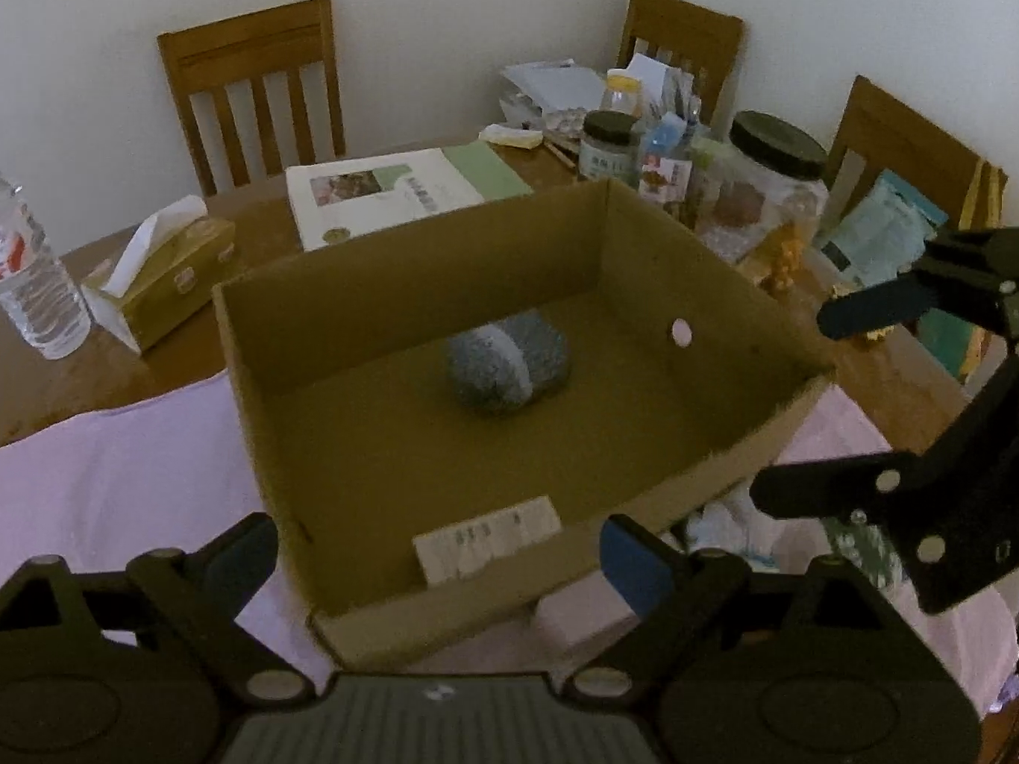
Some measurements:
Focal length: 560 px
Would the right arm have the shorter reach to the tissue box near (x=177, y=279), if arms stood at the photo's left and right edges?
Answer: no
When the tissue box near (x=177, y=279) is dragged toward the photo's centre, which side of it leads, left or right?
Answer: right
